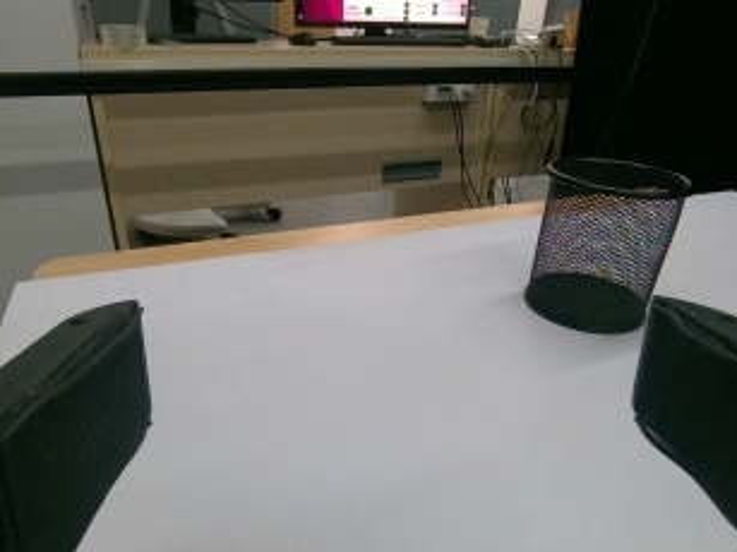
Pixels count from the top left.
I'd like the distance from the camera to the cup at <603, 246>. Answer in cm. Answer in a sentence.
Measured from the camera, the cup at <603, 246> is 32.6 cm away.
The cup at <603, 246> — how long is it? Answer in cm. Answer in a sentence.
Lengthwise, the cup at <603, 246> comes in at around 12.4 cm.
